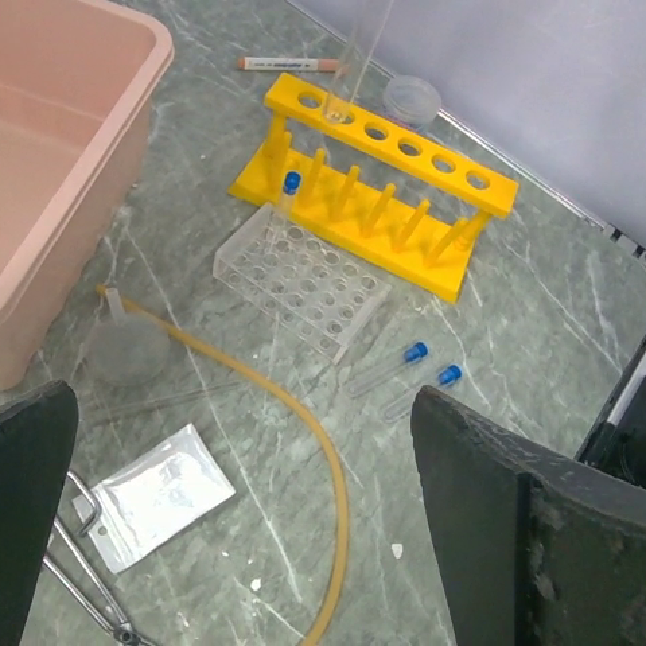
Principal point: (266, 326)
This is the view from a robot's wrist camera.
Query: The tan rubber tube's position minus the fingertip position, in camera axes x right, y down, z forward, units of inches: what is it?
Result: (-2.7, -0.6, 12.6)
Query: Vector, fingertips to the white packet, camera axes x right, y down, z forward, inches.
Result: (-2.4, 3.7, 10.0)
